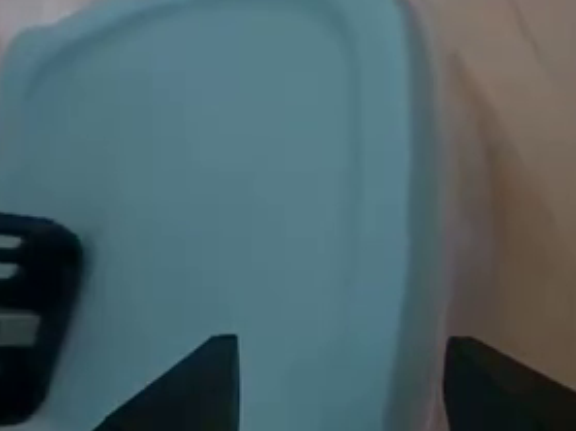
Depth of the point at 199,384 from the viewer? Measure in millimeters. 84 mm
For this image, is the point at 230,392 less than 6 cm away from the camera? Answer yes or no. no
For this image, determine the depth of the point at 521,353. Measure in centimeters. 16.8 cm
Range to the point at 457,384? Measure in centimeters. 10.1 cm
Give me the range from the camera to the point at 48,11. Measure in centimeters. 36.3 cm
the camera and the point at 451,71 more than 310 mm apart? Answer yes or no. no
